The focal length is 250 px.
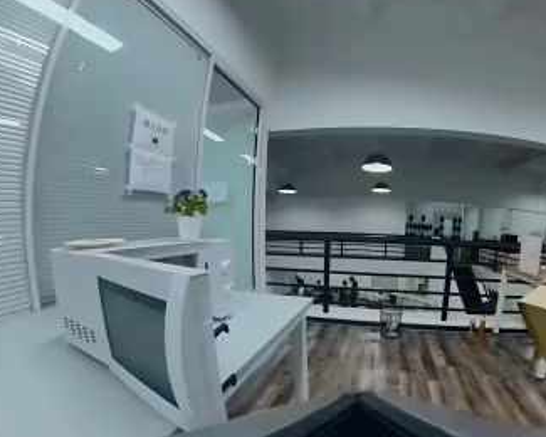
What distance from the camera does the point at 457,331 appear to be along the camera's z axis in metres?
1.936

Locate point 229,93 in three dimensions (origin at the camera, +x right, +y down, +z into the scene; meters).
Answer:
(-0.431, -1.132, 2.359)

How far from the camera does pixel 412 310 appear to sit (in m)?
2.498

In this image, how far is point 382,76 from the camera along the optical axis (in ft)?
8.145

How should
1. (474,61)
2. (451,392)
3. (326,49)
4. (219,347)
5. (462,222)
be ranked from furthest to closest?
(462,222), (326,49), (474,61), (451,392), (219,347)

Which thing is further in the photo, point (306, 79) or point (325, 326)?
point (306, 79)

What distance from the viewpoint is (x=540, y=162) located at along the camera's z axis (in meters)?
2.815

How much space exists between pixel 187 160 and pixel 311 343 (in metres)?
1.788

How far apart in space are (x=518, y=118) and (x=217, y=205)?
3145 mm

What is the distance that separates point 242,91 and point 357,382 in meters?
2.696

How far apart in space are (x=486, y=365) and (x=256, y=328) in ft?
6.317

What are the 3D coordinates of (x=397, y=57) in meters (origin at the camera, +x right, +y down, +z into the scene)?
(1.214, -1.844, 2.428)

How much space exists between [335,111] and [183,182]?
5.702 ft

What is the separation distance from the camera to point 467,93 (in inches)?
82.09

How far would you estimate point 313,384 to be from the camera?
1456 mm

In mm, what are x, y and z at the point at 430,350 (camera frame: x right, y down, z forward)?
(1309, 1124, 1672)

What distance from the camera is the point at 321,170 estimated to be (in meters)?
4.511

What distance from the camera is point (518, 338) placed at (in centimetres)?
154.3

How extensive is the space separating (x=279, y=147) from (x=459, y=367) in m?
4.215

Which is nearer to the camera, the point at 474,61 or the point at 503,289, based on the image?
the point at 503,289

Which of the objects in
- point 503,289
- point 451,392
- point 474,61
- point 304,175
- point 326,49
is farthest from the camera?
point 304,175

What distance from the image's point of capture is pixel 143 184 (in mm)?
1501
